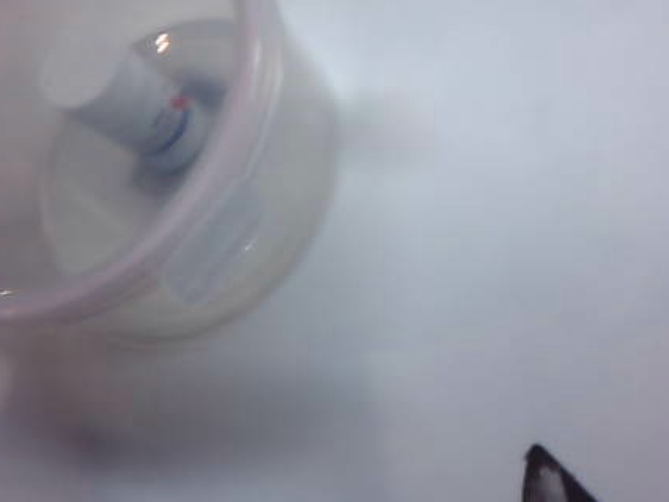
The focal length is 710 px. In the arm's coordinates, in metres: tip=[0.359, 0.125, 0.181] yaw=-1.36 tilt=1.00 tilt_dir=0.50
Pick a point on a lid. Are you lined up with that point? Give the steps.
Lid: at (76, 99)
Where the gripper would land if lowered straight down: (491, 451)
Offset right in the image ≈ -0.116 m
Offset up in the image ≈ 0.108 m
Image right, in the arm's axes = (cos(yaw), sin(yaw)) = (cos(-1.36), sin(-1.36)) = (0.209, -0.978)
Image up, in the arm's axes = (-sin(yaw), cos(yaw)) = (0.978, 0.209)
Move = offset right × image right + offset up × image up = -0.116 × (0.209, -0.978) + 0.108 × (0.978, 0.209) = (0.081, 0.136) m
New position = tip + move = (0.359, 0.125) + (0.081, 0.136) = (0.440, 0.261) m
Distance to move = √(0.081² + 0.136²) = 0.158 m
Lined up (within 0.02 m)? 0.158 ≥ 0.02, so no
